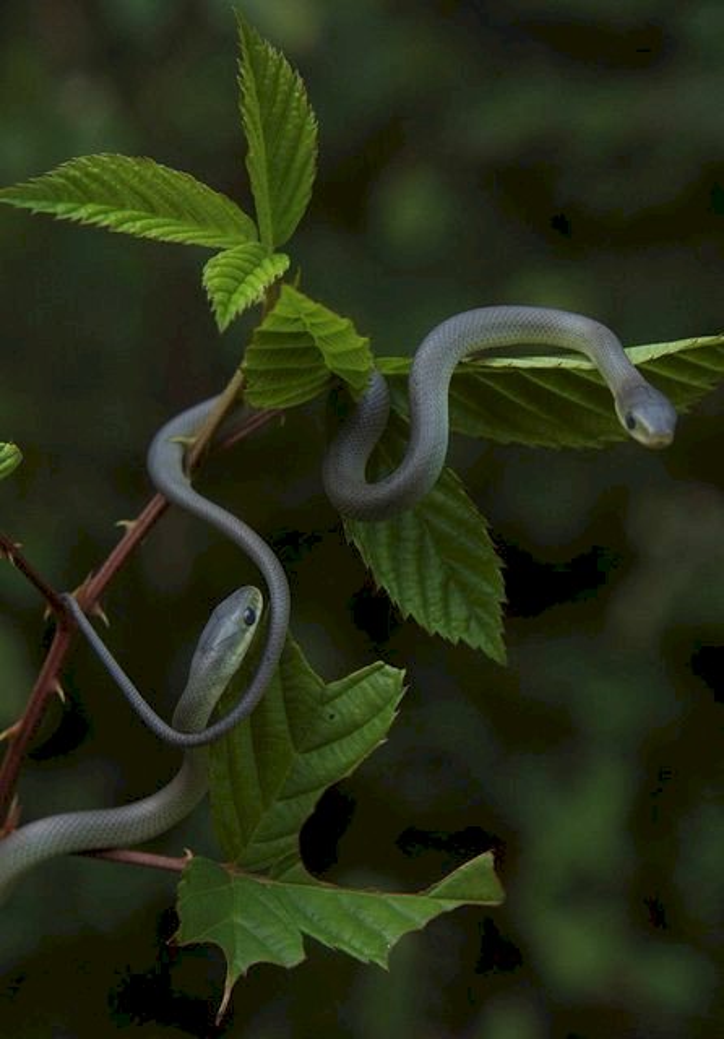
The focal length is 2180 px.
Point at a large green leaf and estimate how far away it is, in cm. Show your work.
Position in the image: (278, 814)
Edge pixels: (291, 966), (301, 651)
Apparent size = sqrt((301 - 291)^2 + (966 - 651)^2) = 315 px
True size ≈ 6.0 cm
Distance = focal length * true size / apparent size = 2180 * 6.0 / 315 = 41.5 cm
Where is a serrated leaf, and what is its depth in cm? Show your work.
Position in the image: (312, 914)
Edge pixels: (179, 927), (500, 901)
Apparent size = sqrt((500 - 179)^2 + (927 - 901)^2) = 322 px
True size ≈ 6.0 cm
Distance = focal length * true size / apparent size = 2180 * 6.0 / 322 = 40.6 cm
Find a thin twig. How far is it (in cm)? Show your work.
Position in the image: (140, 859)
Edge pixels: (77, 853), (187, 864)
Apparent size = sqrt((187 - 77)^2 + (864 - 853)^2) = 111 px
True size ≈ 2.1 cm
Distance = focal length * true size / apparent size = 2180 * 2.1 / 111 = 41.2 cm
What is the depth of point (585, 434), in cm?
41.7
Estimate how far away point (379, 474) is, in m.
0.426
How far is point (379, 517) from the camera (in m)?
0.416
